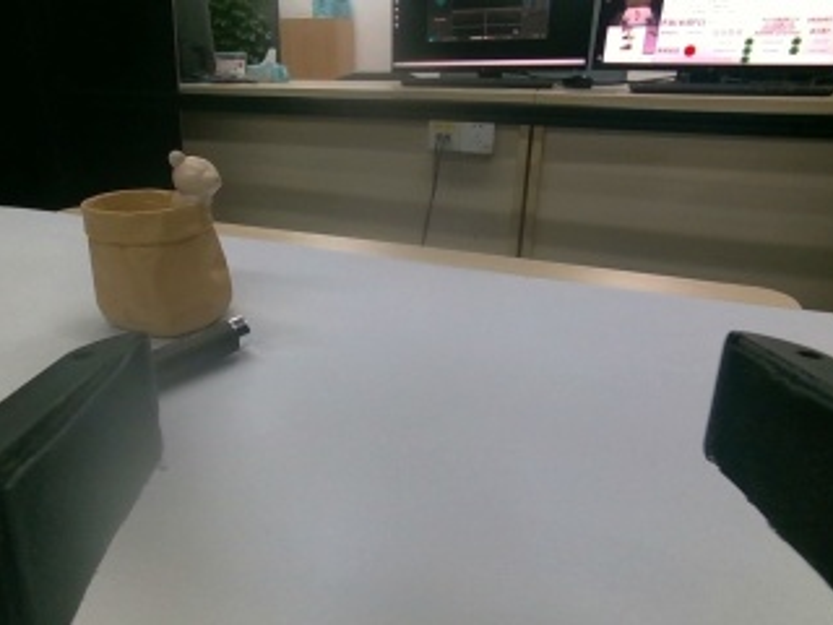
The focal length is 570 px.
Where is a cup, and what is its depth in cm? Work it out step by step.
Location: (154, 251)
Edge pixels: (91, 272), (222, 250)
Size in the image = √((222 − 91)² + (272 − 250)²) = 133 px
Real size ≈ 7.8 cm
Distance from the camera = focal length × real size / size in the image = 570 × 7.8 / 133 = 33.4 cm
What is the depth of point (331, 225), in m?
1.71
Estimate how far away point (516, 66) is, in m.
1.69
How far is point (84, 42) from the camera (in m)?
1.21
